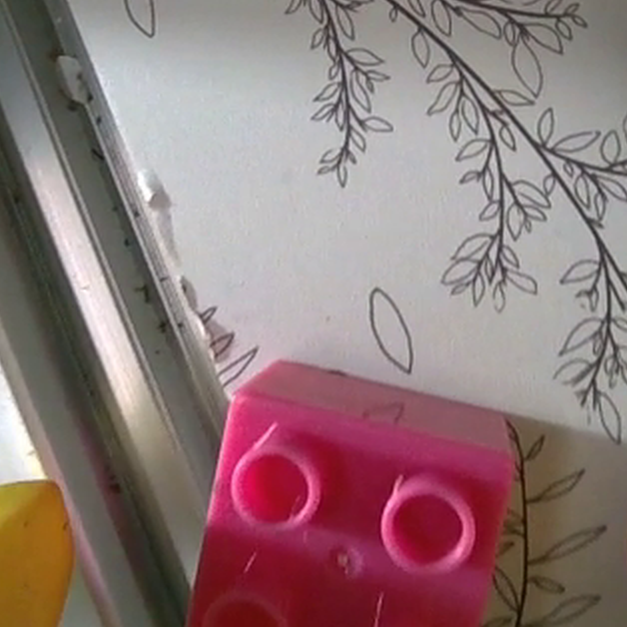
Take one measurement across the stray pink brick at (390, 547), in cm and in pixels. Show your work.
Real span ≈ 3.1 cm
Endpoints: (209, 509), (494, 570)
Span in pixels = √((494 - 209)² + (570 - 509)²) = 291 px
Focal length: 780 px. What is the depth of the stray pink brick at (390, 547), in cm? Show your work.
Distance from the camera = focal length · real span / span in pixels = 780 · 3.1 / 291 = 8.3 cm
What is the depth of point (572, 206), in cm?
9.8
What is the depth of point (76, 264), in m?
0.111
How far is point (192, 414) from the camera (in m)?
0.109
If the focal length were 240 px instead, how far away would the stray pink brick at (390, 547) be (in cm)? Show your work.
Distance from the camera = focal length · real span / span in pixels = 240 · 3.1 / 291 = 2.6 cm
